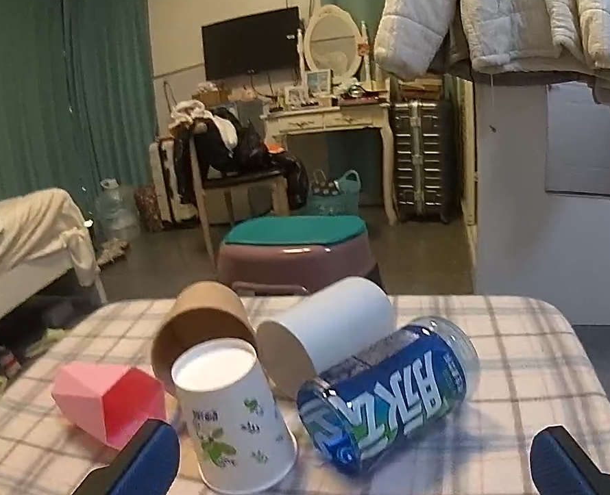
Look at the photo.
Q1. I want to know how far point (133, 48) is from the camera. Report lengths in feet. Number only.
A1. 10.0

Q2. Depth of point (228, 372) from the viewer (feet)? Number only.
A2. 0.7

Q3. how far away is point (501, 0) from the camera in this shot
Report lengths in feet. Number only.
A3. 2.6

Q4. Quick sanity check: point (539, 152) more than 2.5 feet out from the camera?
A4. Yes.

Q5. Work out how far point (44, 117) is from the camera's viewpoint. Report lengths in feet. Number only.
A5. 9.9

Q6. Now find how far point (539, 152) is from point (178, 31). Report lengths in feet. Number only.
A6. 9.2

Q7. Estimate the distance between the camera and point (178, 31). Report lengths in feet. Number only.
A7. 9.3

